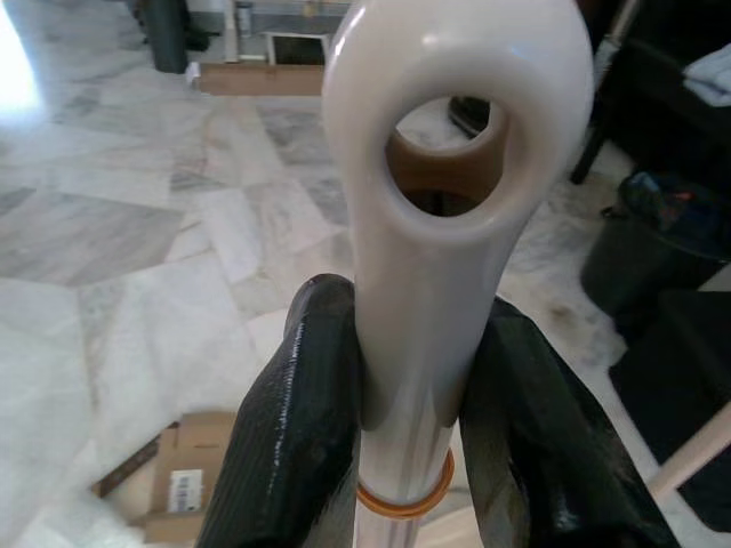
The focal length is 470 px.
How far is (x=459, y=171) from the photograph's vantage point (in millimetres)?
65

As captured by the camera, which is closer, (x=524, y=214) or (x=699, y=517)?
(x=524, y=214)

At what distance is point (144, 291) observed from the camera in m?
1.03

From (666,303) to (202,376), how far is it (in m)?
0.90

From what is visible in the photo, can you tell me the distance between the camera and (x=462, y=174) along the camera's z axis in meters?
0.07

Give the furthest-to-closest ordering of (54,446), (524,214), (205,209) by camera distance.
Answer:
(205,209) → (54,446) → (524,214)

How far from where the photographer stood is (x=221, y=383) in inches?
35.68

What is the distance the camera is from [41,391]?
85.8 centimetres

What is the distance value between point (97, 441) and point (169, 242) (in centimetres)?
49.9

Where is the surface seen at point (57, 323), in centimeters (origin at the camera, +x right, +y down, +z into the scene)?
(-64.4, 10.7, 95.4)

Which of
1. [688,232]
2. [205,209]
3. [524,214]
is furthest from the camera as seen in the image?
[205,209]

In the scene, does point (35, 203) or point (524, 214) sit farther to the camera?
point (35, 203)

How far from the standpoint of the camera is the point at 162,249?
1125mm

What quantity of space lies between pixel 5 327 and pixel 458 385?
3.745 ft

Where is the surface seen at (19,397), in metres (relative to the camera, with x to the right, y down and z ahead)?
(-0.640, 0.230, 0.846)

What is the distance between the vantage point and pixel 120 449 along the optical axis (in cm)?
80.5

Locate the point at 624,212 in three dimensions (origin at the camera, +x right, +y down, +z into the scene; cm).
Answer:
(56.1, -13.0, 103.1)

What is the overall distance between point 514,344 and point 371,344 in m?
0.02

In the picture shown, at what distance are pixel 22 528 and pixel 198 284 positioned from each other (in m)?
0.52

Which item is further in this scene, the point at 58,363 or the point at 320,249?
the point at 320,249

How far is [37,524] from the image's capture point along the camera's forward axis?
28.12 inches

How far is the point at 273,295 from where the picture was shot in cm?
106.9

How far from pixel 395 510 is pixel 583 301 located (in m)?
1.21
